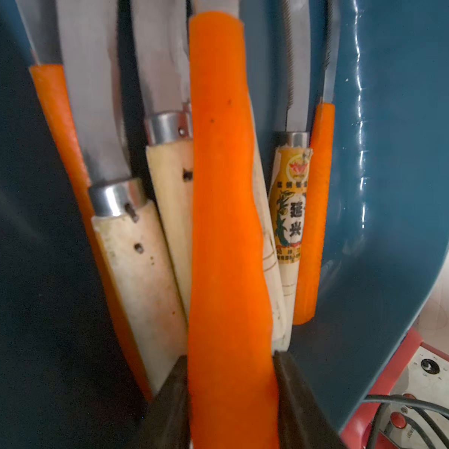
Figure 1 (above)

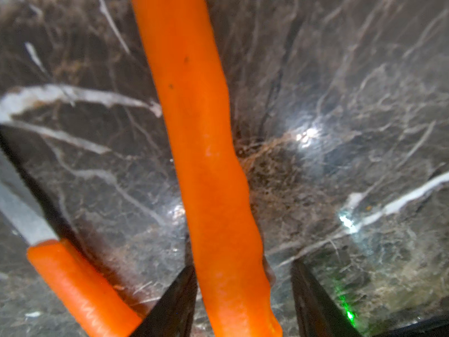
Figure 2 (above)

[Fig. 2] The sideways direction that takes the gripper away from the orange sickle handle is right.
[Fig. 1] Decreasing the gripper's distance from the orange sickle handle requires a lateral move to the right.
